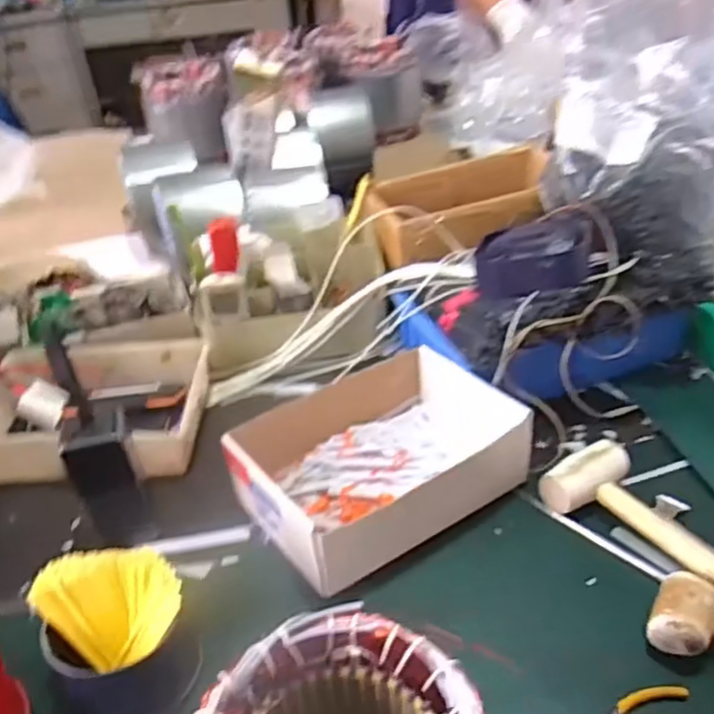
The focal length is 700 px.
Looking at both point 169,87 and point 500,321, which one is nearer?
point 500,321

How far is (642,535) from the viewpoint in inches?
22.98

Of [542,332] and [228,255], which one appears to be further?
[228,255]

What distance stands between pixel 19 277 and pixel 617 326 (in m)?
0.873

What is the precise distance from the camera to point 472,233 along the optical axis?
0.886m

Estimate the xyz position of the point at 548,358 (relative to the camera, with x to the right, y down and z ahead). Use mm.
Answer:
(197, 8, 716)

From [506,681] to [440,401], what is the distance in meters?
0.297

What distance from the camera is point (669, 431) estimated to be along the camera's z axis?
722 mm

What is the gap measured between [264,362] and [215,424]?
98mm

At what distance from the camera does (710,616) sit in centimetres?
48.8

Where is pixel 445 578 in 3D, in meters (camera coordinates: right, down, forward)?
(0.079, 0.200, 0.595)

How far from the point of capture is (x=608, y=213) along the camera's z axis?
2.552 feet

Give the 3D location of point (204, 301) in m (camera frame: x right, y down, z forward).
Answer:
(-0.173, -0.055, 0.823)

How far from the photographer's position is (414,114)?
153.0 cm

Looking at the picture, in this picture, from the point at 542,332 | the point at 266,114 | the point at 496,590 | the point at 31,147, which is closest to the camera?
the point at 496,590

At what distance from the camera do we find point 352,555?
1.862ft

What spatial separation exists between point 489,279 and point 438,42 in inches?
38.86

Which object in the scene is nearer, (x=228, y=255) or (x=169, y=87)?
(x=228, y=255)

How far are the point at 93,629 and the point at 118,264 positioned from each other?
785 mm

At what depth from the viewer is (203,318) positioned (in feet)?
2.767

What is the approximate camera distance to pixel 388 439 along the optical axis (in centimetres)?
70.9

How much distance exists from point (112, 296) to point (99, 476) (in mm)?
397

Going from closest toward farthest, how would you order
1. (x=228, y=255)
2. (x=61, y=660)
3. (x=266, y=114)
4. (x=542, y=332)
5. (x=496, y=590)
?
(x=61, y=660), (x=496, y=590), (x=542, y=332), (x=228, y=255), (x=266, y=114)
